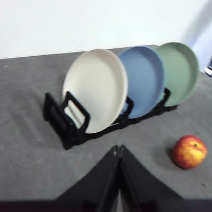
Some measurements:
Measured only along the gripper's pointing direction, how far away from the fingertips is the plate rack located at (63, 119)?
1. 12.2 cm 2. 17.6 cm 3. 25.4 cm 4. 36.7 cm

4

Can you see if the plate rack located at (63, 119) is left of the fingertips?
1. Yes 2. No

1

